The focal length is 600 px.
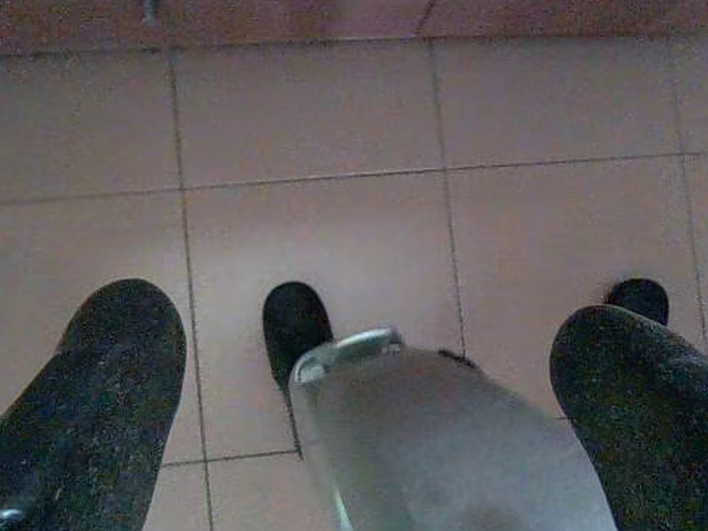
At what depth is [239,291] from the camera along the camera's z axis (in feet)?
2.125

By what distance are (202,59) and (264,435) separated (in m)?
0.416

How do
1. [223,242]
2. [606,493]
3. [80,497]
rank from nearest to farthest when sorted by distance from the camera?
1. [80,497]
2. [606,493]
3. [223,242]

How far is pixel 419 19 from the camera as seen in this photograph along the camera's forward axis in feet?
2.134

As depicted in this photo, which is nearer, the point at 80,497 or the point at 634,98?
the point at 80,497

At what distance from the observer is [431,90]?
685 millimetres

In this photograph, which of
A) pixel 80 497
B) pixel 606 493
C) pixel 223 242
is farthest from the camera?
pixel 223 242

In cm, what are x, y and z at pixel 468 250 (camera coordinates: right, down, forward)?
(12.9, -1.7, 67.9)

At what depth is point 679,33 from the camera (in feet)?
2.362

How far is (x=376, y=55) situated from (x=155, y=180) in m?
0.283

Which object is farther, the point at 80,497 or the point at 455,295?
the point at 455,295

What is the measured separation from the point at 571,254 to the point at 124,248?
499mm

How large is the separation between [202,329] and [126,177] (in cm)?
18.4

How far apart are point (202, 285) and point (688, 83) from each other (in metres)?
0.606

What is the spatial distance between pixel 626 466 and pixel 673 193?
0.716m

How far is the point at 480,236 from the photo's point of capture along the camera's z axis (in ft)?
2.237

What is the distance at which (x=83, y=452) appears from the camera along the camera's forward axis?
0.062 meters

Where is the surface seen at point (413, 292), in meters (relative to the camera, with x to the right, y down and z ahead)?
(0.067, 0.031, 0.669)

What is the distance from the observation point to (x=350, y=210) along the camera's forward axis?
668 mm

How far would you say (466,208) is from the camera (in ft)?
2.240

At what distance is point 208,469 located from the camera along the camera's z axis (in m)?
0.628

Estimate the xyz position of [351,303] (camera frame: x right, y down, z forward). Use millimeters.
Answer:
(-2, 42, 660)
